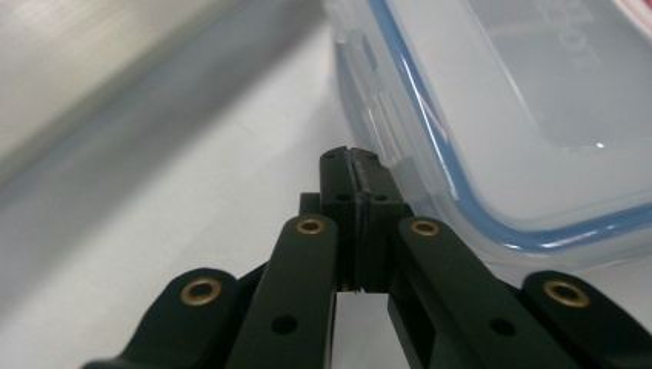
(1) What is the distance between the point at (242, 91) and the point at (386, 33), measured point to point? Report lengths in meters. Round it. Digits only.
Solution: 0.07
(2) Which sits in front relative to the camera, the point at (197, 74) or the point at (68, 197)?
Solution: point at (68, 197)
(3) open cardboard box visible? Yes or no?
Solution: No.
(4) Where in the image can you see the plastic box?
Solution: (509, 116)
